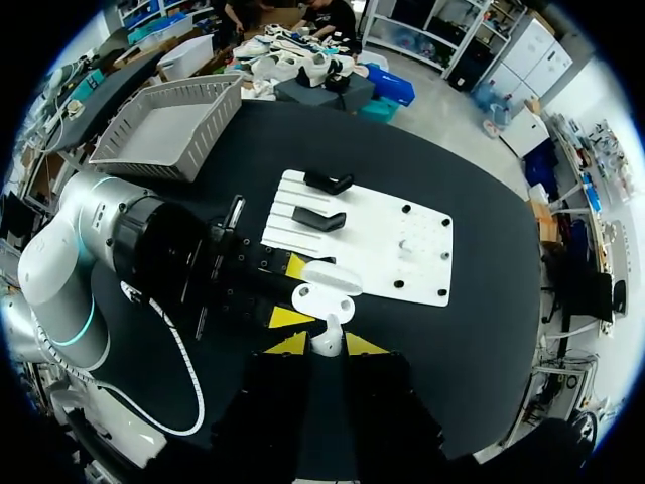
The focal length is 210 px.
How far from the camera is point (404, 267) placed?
30.0 cm

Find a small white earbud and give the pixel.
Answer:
(326, 336)

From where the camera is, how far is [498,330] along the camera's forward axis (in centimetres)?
30.6

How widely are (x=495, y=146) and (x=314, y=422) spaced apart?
2725mm

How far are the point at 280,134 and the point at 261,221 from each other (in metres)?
0.18

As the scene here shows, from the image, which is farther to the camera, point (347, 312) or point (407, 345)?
point (407, 345)

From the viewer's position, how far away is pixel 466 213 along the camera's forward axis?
34.9 cm

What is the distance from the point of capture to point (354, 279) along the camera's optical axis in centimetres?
15.7

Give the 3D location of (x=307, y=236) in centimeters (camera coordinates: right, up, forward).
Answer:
(-2.6, 2.3, 29.2)

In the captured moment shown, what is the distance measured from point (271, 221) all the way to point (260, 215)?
2.4 centimetres

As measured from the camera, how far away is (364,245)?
29.9 centimetres

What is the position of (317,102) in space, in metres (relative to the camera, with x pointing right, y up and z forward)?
(-0.028, 0.468, 0.539)

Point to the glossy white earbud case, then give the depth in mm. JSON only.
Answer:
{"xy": [324, 286], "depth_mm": 164}

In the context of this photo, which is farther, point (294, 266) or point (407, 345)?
point (407, 345)

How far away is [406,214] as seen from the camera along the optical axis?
1.047ft

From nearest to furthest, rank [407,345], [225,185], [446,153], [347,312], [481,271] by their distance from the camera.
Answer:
[347,312] → [407,345] → [225,185] → [481,271] → [446,153]

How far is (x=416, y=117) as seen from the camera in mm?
1455

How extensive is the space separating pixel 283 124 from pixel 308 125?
0.159ft

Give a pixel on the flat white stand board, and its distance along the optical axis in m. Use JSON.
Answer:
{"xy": [408, 227], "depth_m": 0.315}

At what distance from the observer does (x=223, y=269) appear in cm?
17.1
